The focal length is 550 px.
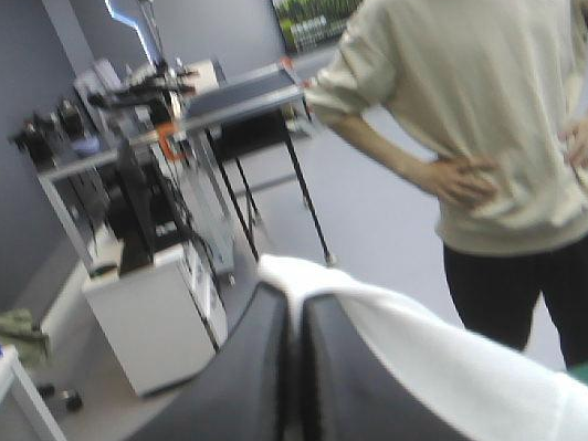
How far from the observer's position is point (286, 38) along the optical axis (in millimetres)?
4326

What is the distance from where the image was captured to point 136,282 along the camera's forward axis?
2.352 metres

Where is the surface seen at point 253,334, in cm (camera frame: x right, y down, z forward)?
(-0.7, 1.9, 9.3)

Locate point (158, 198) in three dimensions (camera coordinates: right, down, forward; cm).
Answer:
(-63.5, -10.5, 256.5)

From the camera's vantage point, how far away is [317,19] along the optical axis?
421.7 centimetres

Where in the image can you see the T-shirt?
(463,374)

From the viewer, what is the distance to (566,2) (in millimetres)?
845

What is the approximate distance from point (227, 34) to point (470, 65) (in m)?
3.923

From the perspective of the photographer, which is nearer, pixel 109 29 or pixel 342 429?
pixel 342 429

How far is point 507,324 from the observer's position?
3.699 ft

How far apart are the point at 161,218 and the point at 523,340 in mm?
1812

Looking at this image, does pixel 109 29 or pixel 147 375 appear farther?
pixel 109 29

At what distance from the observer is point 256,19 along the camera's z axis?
438.0 centimetres

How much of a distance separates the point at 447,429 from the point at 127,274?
240.0 centimetres

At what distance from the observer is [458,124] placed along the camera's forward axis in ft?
3.058

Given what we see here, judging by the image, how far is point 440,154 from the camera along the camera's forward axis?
0.994m

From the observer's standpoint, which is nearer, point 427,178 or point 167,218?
point 427,178

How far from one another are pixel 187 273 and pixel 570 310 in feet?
5.248
